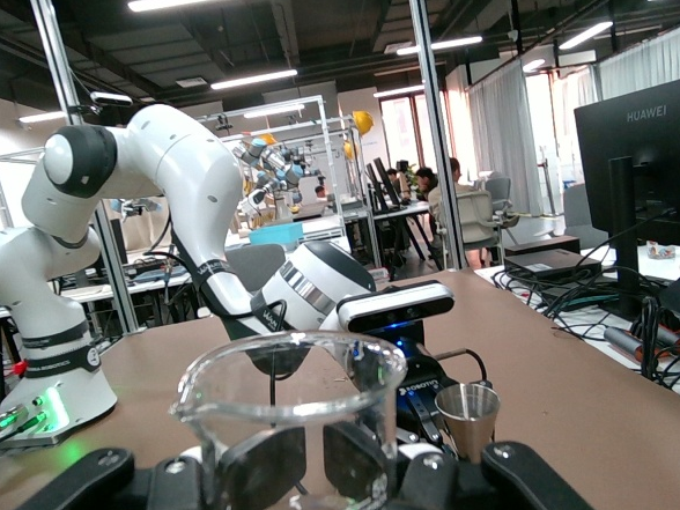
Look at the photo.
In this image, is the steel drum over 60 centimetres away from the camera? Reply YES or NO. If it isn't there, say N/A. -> N/A
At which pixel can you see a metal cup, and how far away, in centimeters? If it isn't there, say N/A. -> column 467, row 414, 34.7 centimetres
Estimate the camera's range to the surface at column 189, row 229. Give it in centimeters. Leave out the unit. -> 57.9
